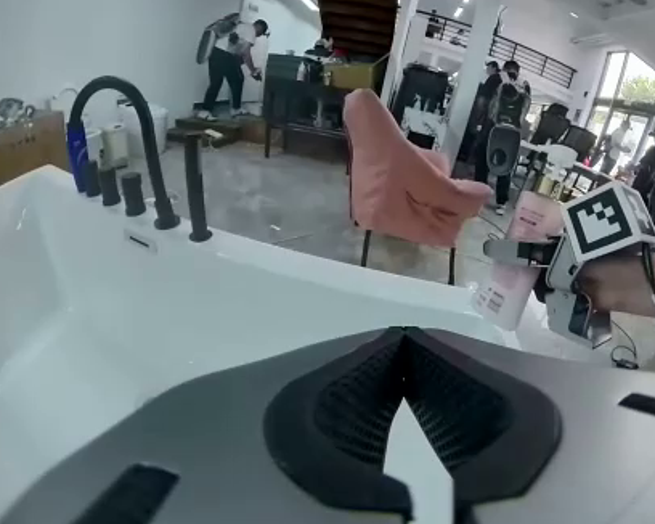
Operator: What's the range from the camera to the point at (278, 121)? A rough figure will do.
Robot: 256 cm
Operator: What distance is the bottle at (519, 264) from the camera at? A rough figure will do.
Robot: 22 cm
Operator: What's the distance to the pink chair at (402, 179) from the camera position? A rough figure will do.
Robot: 87 cm
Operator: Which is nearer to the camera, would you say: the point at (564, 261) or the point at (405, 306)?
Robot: the point at (564, 261)
